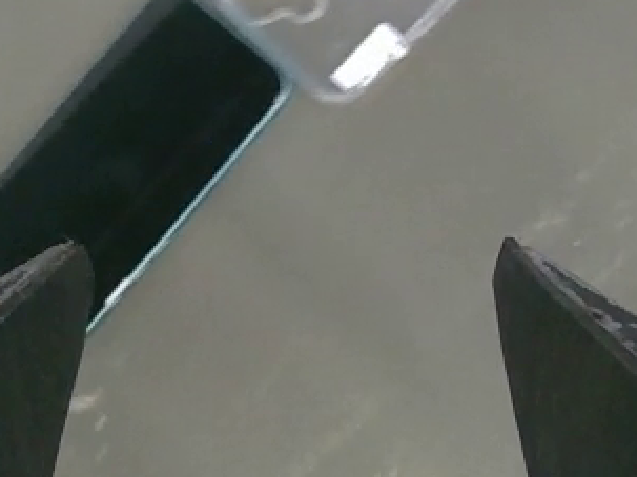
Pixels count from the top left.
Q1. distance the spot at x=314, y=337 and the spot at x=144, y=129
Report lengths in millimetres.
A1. That's roughly 107 millimetres.

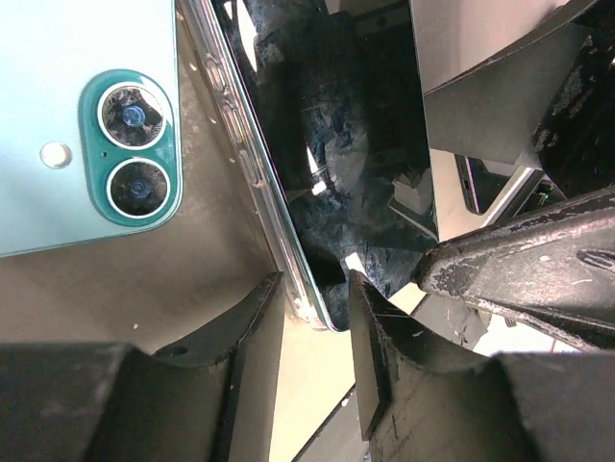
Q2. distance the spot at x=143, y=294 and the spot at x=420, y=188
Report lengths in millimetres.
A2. That's roughly 117 millimetres.

